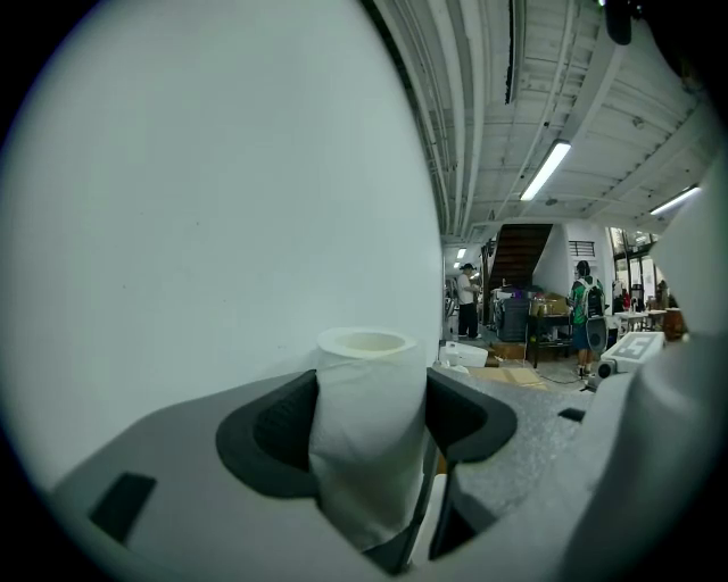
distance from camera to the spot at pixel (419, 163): 34.2 inches
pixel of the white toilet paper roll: (367, 432)
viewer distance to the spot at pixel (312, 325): 5.1 inches
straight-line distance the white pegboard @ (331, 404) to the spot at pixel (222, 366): not found
